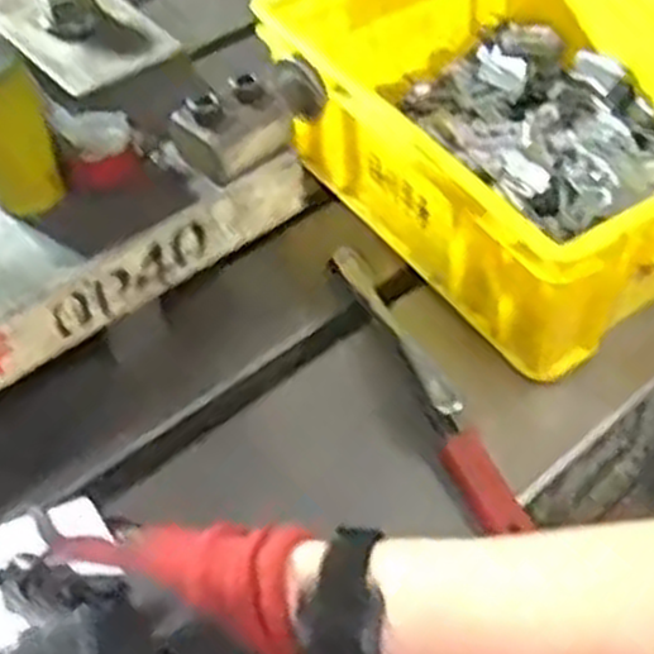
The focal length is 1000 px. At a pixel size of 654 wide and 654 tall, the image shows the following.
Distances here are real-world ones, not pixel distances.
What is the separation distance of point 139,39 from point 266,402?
25.1 cm

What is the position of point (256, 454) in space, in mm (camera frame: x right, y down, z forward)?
(-45, 83, 669)

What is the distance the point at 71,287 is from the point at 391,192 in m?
0.246

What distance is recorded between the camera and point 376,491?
0.622 m

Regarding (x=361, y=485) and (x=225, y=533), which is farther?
(x=361, y=485)

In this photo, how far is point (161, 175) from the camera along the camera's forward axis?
626 mm

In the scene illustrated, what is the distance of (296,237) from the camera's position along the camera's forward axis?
716 mm

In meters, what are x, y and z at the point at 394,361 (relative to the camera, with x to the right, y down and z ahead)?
(0.046, 0.023, 0.670)

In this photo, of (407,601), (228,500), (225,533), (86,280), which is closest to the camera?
(407,601)

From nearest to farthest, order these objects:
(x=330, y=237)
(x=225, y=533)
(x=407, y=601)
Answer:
(x=407, y=601), (x=225, y=533), (x=330, y=237)

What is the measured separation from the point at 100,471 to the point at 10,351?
4.66 inches

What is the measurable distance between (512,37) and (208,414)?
0.406 m

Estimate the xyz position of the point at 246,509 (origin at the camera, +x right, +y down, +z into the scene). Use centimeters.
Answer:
(-5.0, 11.5, 64.6)

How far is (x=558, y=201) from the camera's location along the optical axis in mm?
698

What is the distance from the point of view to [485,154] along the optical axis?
2.441ft

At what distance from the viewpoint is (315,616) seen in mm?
408

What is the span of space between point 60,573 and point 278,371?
280mm

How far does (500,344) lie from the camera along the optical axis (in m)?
0.663

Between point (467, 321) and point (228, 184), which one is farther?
point (467, 321)

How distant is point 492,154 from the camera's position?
74.3cm

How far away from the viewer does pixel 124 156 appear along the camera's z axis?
606mm

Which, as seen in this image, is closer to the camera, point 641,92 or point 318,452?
point 318,452

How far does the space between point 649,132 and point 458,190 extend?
232 millimetres
